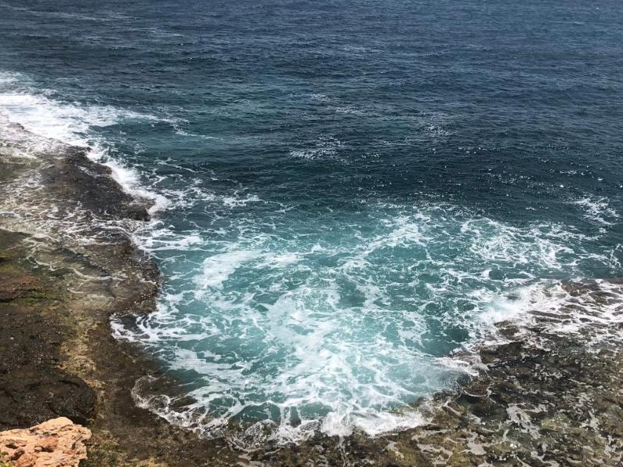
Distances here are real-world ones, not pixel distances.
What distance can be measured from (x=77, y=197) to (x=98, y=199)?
1190 mm

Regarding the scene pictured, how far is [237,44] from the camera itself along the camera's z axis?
237 ft

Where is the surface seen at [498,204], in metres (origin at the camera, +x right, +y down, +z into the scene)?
(12.28, -1.91, 37.00)

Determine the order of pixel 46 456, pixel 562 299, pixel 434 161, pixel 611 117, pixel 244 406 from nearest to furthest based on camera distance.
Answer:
pixel 46 456 < pixel 244 406 < pixel 562 299 < pixel 434 161 < pixel 611 117

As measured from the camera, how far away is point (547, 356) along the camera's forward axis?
23588mm

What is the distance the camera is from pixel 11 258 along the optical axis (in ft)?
88.4

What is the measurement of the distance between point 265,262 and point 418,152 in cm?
1965

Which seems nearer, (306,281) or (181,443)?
(181,443)

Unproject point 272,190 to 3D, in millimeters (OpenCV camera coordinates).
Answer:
(-2596, -2861, 37556)

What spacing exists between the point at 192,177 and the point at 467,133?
23.7 m

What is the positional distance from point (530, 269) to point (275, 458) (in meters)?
18.2

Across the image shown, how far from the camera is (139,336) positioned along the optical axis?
23.4 meters

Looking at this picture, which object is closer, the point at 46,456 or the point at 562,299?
the point at 46,456

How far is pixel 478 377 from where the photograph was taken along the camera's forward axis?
22.3 metres

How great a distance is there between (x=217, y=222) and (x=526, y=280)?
17448 mm

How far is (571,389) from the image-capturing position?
71.4ft

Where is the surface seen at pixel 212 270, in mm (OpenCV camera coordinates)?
(-5016, 1909, 28605)

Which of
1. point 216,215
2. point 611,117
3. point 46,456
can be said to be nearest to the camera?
point 46,456

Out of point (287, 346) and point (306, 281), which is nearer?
point (287, 346)

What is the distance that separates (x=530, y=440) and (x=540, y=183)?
24496 millimetres

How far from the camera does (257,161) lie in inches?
1618

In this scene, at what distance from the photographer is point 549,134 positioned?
47832 mm

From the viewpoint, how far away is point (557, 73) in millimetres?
65494
